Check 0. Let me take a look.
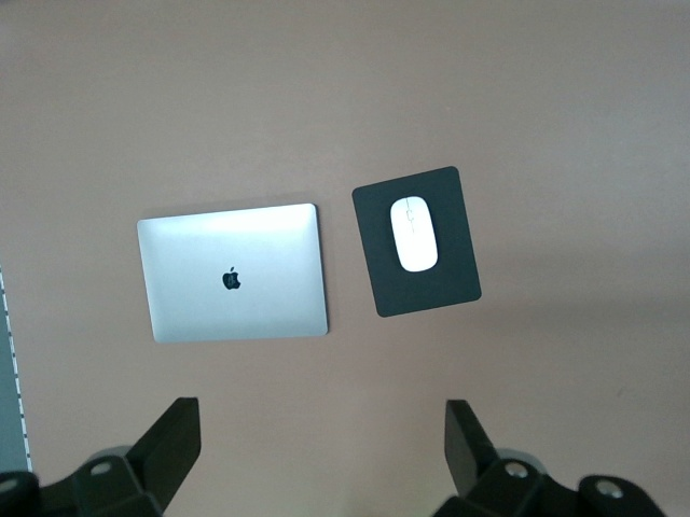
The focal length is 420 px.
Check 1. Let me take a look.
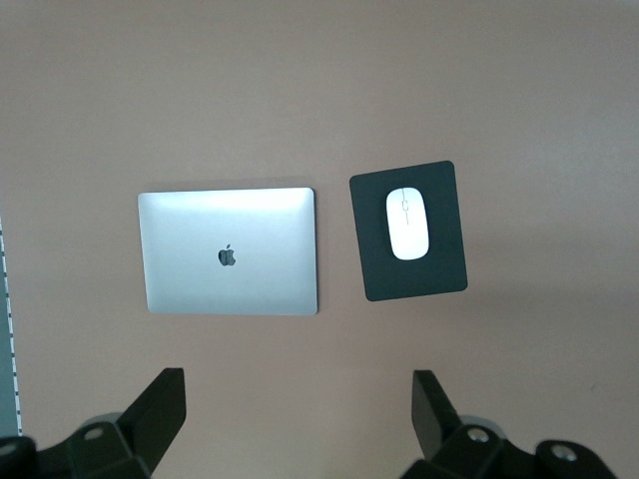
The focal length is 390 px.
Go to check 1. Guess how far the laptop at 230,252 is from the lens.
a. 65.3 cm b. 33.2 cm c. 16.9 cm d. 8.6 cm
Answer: a
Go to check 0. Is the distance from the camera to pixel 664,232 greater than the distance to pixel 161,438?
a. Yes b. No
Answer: a
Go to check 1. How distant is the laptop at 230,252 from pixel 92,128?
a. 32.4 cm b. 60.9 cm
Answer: a
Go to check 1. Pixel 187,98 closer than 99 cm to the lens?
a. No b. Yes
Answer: b
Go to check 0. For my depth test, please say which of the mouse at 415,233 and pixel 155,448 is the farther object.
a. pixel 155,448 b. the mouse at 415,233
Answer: b
